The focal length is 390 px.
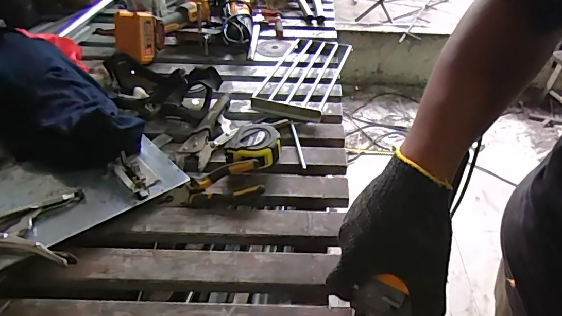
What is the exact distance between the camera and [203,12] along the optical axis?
3.577 ft

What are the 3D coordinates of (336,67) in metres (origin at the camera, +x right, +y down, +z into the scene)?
(0.136, -0.221, 0.930)

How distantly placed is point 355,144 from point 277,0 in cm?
102.5

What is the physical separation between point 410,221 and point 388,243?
2.8cm

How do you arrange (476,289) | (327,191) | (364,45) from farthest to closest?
1. (364,45)
2. (476,289)
3. (327,191)

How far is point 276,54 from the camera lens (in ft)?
3.27

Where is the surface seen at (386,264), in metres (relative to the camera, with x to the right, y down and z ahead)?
(0.099, 0.099, 0.360)

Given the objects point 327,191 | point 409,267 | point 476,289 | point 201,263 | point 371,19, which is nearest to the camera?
point 409,267

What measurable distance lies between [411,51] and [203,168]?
1.99m

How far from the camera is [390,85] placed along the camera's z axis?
2464 mm

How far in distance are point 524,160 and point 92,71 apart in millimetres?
2005

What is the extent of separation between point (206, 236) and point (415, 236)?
334 mm

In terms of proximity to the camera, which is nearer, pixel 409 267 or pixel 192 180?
pixel 409 267

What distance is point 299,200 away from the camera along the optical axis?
0.63 m

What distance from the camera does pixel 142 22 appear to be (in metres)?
0.91

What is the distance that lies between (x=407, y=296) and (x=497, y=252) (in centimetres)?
156.9

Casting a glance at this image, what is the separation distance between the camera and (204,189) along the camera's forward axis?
625mm

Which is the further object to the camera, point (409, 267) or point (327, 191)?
point (327, 191)

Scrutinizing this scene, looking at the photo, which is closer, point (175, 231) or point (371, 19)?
point (175, 231)

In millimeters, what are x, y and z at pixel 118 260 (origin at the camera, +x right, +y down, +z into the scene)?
(-214, 135, 547)

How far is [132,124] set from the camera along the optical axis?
0.66 metres

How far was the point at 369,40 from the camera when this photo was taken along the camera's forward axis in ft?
7.34

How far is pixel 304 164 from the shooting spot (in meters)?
0.68
